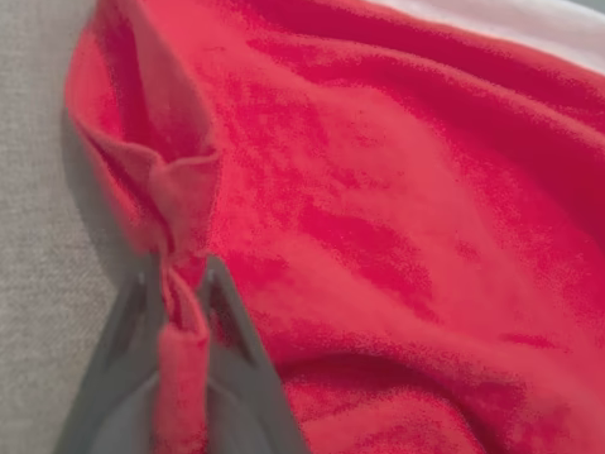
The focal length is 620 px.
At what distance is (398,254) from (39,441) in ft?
0.251

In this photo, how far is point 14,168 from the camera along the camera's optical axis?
0.441 feet

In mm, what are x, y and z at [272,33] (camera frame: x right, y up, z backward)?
(-8, 51, -163)

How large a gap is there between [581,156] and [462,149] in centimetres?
2.6

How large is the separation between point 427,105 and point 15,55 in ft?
0.366

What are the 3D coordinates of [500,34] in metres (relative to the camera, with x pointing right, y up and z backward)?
(0.052, 0.052, -0.176)

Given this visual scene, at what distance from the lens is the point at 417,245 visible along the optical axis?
0.135 meters

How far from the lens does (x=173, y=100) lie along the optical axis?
0.426ft

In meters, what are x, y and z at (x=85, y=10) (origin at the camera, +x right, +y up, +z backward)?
(-0.068, 0.068, -0.186)

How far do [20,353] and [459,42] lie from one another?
130 millimetres

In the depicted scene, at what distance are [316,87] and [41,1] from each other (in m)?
0.098

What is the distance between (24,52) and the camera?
6.43 inches

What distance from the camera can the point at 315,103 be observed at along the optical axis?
14.6 cm

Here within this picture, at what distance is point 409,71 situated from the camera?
0.161m

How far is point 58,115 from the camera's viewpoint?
0.492 feet

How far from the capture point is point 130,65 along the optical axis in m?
0.144

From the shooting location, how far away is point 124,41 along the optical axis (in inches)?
5.78
